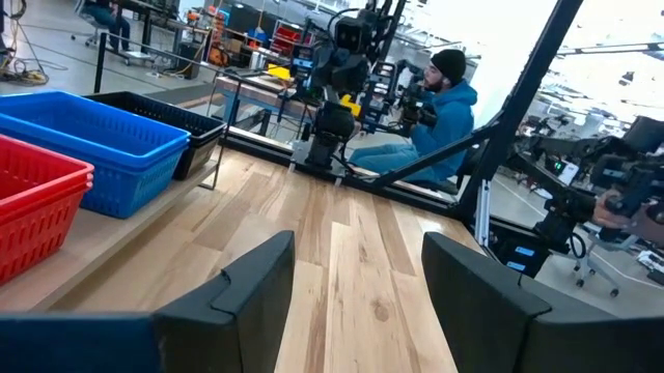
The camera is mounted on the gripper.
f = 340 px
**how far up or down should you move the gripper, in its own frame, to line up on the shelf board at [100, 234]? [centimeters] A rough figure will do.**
Down by 8 centimeters.

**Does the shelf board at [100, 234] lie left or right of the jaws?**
Left.

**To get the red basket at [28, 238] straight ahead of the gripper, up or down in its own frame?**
Down.

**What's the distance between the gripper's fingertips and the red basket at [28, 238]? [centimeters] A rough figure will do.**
23 centimeters.

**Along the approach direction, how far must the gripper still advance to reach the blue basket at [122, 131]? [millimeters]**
285 millimeters.

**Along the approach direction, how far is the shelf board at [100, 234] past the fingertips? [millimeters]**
160 millimeters.

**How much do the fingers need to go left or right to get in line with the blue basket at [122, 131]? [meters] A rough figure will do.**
Left by 0.25 meters.

